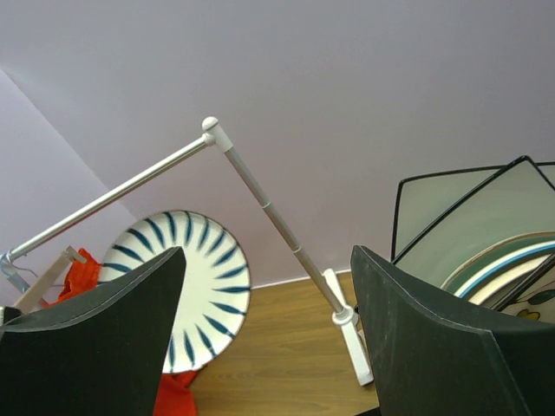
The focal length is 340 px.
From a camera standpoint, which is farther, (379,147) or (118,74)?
(118,74)

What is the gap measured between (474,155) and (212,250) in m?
0.579

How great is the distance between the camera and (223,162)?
0.892 meters

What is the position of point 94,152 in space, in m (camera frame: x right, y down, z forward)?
(-0.549, -0.171, 0.998)

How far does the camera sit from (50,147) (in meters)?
0.952

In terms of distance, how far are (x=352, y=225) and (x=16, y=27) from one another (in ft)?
3.180

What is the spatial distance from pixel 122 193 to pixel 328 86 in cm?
45.8

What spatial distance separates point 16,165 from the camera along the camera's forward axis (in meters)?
0.866

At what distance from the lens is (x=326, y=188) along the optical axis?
850 mm

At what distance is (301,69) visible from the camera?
699 mm

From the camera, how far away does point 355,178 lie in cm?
81.1

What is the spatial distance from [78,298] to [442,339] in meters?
0.090

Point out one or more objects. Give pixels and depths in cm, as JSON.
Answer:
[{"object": "striped plate", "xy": [207, 277], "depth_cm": 44.6}]

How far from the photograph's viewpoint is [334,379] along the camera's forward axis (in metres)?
0.727

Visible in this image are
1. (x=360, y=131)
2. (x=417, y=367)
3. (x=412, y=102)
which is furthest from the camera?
(x=360, y=131)

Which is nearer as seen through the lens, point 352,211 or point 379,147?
point 379,147

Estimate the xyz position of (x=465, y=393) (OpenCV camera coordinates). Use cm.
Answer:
(3.4, 3.4, 6.2)

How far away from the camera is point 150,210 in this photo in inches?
42.36
